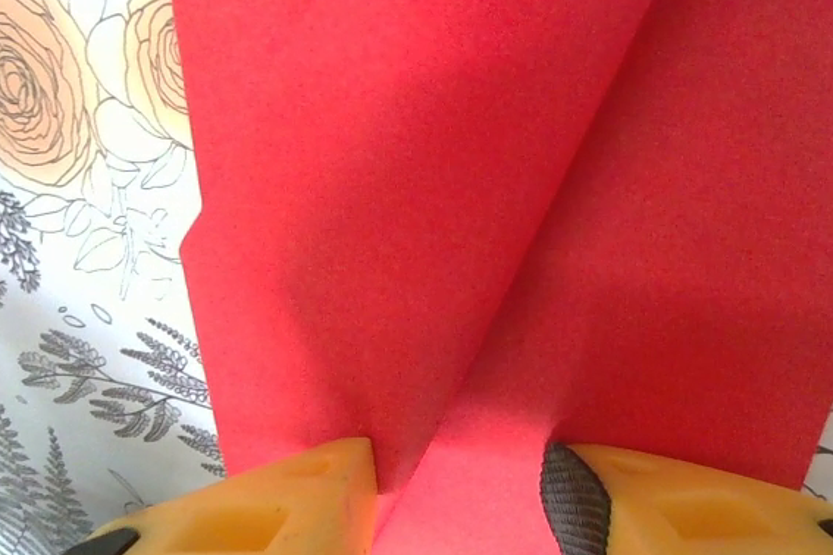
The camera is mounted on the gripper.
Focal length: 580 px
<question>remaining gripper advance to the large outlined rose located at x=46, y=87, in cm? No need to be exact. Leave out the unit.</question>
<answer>3</answer>
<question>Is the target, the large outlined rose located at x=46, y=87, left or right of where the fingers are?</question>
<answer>left</answer>
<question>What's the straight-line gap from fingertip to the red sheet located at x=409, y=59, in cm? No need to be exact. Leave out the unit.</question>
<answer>6</answer>
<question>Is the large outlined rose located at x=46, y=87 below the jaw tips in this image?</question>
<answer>no</answer>
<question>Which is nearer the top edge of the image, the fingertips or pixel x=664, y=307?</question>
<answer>pixel x=664, y=307</answer>
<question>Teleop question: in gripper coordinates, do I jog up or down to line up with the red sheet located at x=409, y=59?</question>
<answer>up</answer>
